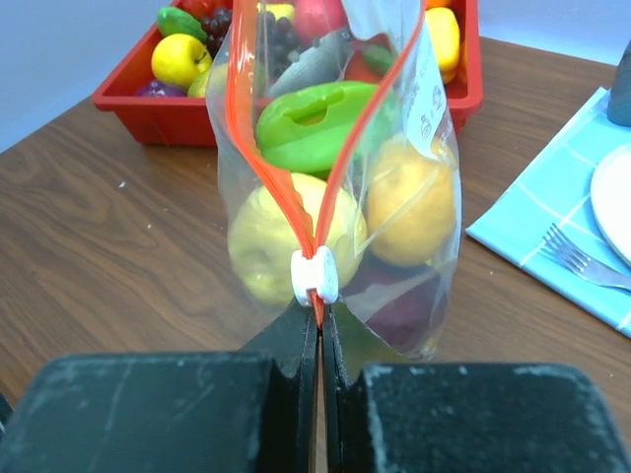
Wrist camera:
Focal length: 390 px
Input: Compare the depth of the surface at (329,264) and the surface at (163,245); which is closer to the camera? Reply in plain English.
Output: The nearer one is the surface at (329,264).
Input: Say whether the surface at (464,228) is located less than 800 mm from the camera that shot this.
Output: yes
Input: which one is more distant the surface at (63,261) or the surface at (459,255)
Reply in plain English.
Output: The surface at (63,261).
